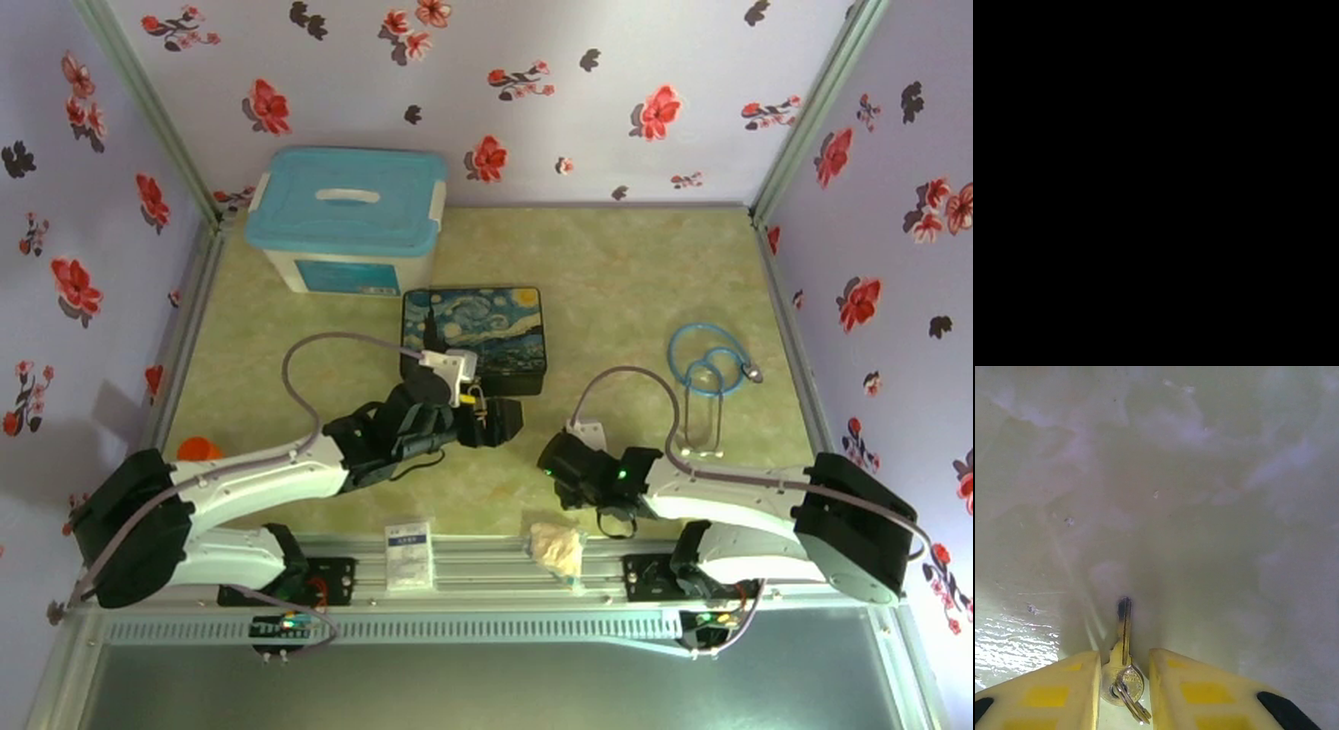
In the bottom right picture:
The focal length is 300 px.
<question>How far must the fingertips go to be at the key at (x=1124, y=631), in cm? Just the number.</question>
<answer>1.0</answer>
